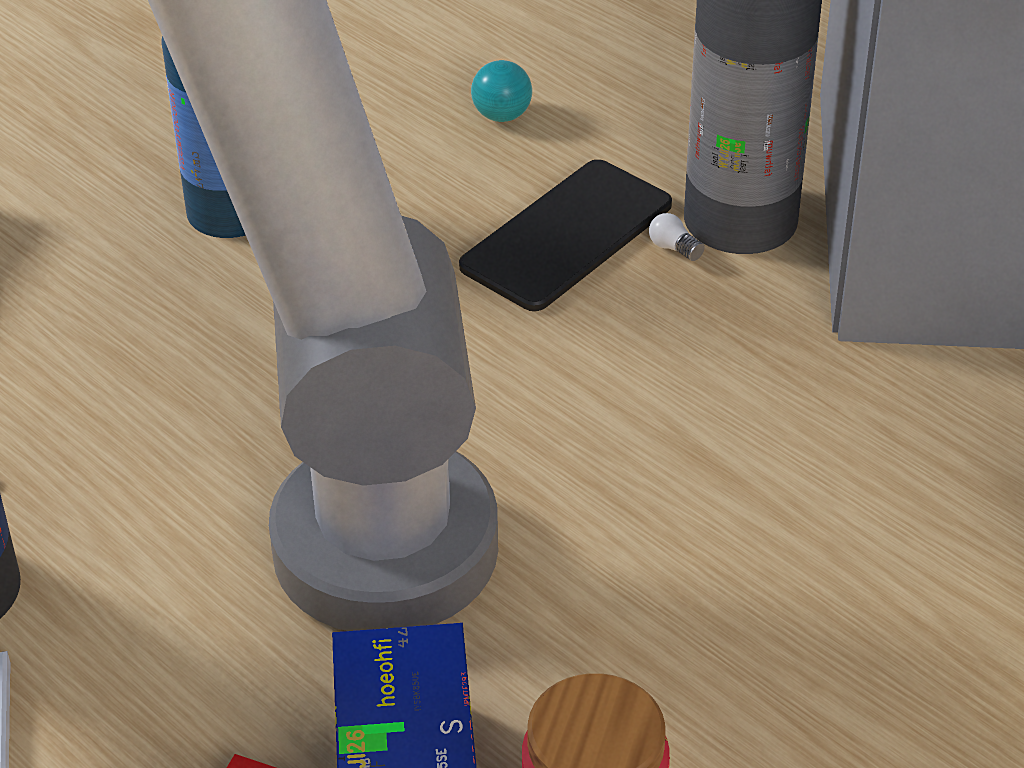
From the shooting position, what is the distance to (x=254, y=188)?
39.00 inches

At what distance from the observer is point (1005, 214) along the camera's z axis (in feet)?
4.150

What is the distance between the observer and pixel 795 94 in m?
1.326

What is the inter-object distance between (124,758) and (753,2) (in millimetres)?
566

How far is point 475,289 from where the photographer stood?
1.382 m

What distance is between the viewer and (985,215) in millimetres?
1267

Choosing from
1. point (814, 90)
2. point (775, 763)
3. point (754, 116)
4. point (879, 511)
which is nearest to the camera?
point (775, 763)

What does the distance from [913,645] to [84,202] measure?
637 millimetres

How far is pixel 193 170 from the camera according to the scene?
1.388m

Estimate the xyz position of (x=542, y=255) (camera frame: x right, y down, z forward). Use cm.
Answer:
(2.0, -8.3, 139.3)

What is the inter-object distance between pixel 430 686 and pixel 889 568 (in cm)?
29.5

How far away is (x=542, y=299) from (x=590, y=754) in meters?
0.473

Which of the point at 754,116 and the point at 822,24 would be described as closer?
the point at 754,116

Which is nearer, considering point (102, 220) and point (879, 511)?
point (879, 511)

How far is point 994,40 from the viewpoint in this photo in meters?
1.182

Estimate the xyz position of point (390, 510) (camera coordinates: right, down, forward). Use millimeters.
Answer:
(-65, 67, 1142)

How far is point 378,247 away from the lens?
1.030 m
